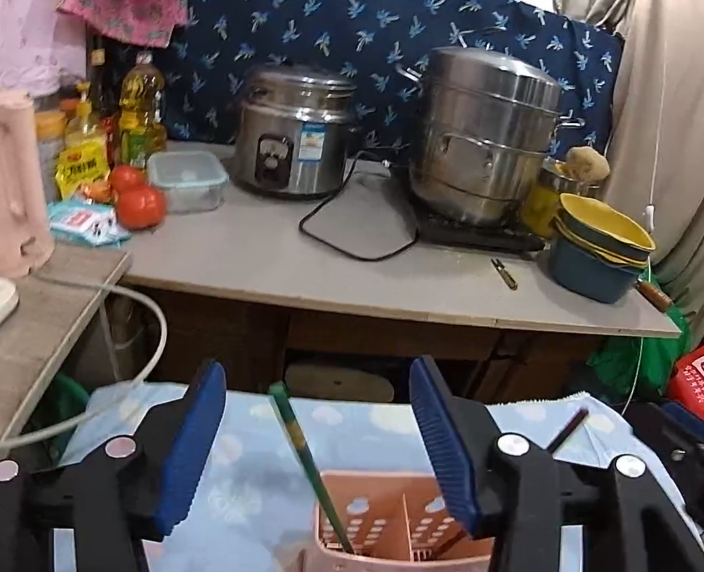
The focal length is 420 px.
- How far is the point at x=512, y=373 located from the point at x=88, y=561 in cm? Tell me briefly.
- Looks like 95.1cm.
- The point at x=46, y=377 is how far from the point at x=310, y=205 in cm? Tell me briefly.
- It's about 61.2cm.
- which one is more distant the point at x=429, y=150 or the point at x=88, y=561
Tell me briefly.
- The point at x=429, y=150.
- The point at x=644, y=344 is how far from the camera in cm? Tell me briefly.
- Around 81.8cm.
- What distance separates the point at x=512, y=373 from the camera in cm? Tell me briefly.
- 89.2cm, roughly.
